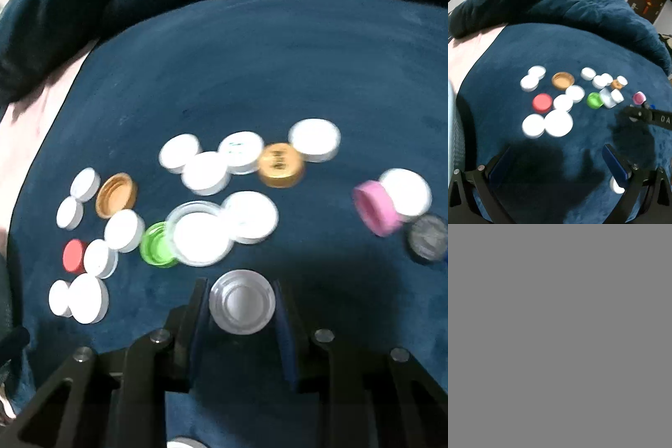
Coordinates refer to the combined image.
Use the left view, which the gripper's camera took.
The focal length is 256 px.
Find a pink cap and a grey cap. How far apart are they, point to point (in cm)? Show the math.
Pink cap: pixel (373, 207), depth ≈ 12.4 cm
Grey cap: pixel (242, 301), depth ≈ 11.4 cm
Difference in the image plane ≈ 8.3 cm
Depth difference = 12.4 − 11.4 = 1.0 cm
Total distance = √(difference in the image plane² + depth difference²) = √(8.3² + 1.0²) = 8.4 cm
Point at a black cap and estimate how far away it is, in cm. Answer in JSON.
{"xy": [428, 236], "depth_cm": 11.3}
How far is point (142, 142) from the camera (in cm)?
22.0
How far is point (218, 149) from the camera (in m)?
0.19
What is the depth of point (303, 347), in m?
0.07
